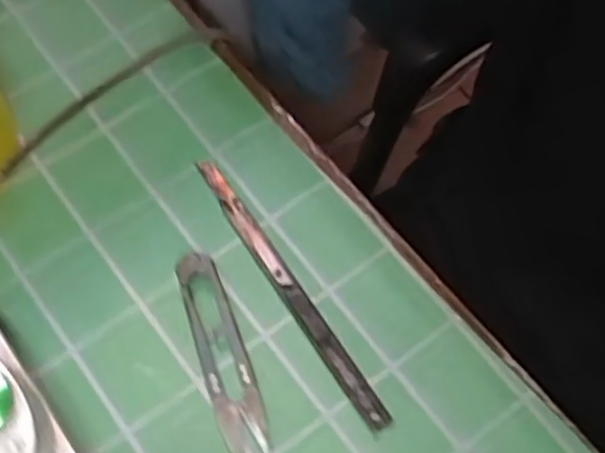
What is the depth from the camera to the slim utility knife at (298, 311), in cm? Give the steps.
Opposite edges: (201, 161), (384, 428)
Real size across the line of sight: about 15.6 cm
Size in pixels = sqrt((384 - 201)^2 + (428 - 161)^2) = 324 px
Focal length: about 710 px
Distance = focal length * real size / size in pixels = 710 * 15.6 / 324 = 34.2 cm
